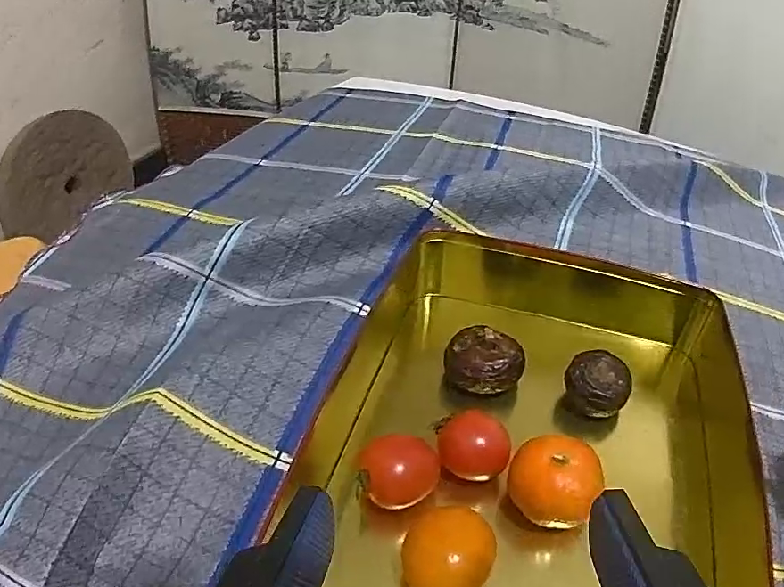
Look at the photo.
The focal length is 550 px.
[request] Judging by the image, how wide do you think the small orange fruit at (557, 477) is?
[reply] 40 millimeters
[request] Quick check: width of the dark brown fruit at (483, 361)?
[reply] 40 millimeters
